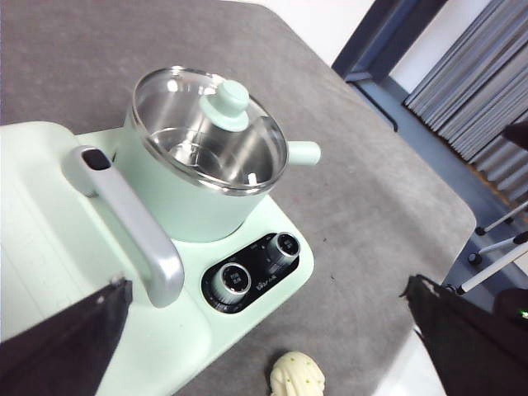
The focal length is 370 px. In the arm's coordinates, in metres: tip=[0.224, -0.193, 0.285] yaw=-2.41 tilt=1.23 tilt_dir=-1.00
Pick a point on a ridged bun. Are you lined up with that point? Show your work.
Ridged bun: at (297, 375)
Spot straight below the gripper: below the image
Error right in the image ≈ 0.138 m
Error up in the image ≈ 0.087 m
Image right, in the arm's axes = (cos(yaw), sin(yaw)) = (cos(-2.41), sin(-2.41)) = (-0.744, -0.668)
Image up, in the arm's axes = (-sin(yaw), cos(yaw)) = (0.668, -0.744)
Move = error right · image right + error up · image up = 0.138 · (-0.744, -0.668) + 0.087 · (0.668, -0.744) = (-0.045, -0.157) m
Target = tip + move = (0.224, -0.193) + (-0.045, -0.157) = (0.179, -0.350) m
Length of the move = √((-0.045)² + (-0.157)²) = 0.163 m
Lined up (within 0.02 m)? 0.163 ≥ 0.02, so no
